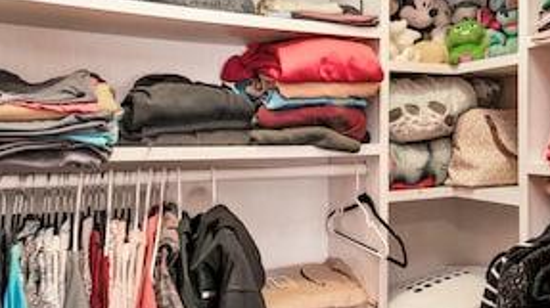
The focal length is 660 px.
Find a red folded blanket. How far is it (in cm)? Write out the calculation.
Pixel: (305, 62)
Edges: (225, 64), (380, 62)
Apparent size = √((380 - 225)² + (64 - 62)²) = 155 px
Physical size ≈ 36.8 cm
Distance from the camera = focal length · physical size / apparent size = 660 · 36.8 / 155 = 156.7 cm
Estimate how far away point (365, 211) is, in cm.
171.8
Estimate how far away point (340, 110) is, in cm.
159.6
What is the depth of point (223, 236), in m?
1.39
